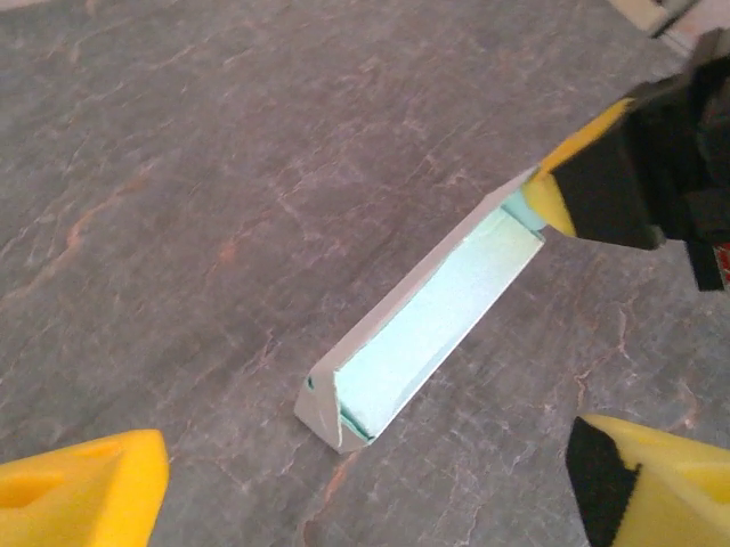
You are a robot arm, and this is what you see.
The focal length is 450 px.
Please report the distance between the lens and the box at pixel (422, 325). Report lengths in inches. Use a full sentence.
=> The distance between the lens and the box at pixel (422, 325) is 8.4 inches.
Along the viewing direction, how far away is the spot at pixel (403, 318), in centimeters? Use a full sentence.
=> The range from the camera to the spot at pixel (403, 318) is 21.1 centimeters.
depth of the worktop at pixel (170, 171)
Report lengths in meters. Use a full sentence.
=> The distance between the lens and the worktop at pixel (170, 171) is 0.368 meters.
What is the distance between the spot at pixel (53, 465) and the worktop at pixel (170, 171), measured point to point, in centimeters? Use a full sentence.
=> The worktop at pixel (170, 171) lies at a distance from the spot at pixel (53, 465) of about 33.3 centimeters.
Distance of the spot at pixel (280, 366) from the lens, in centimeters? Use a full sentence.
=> The spot at pixel (280, 366) sits 30.8 centimeters from the camera.
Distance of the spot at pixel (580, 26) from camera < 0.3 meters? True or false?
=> False
